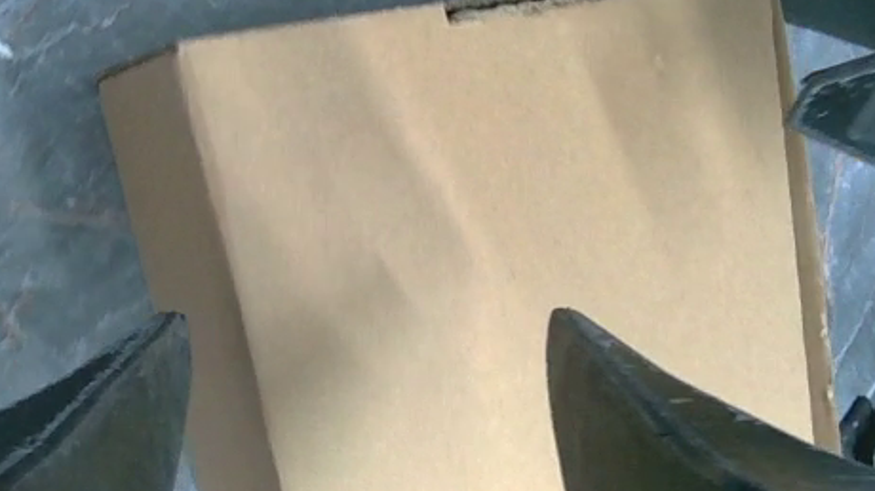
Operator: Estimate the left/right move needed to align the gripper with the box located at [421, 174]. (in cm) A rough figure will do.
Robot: right by 1
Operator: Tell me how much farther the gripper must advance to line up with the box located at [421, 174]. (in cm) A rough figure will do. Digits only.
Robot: 4
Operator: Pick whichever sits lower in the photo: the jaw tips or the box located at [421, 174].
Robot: the jaw tips
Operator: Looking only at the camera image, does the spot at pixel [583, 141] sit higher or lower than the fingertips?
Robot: higher
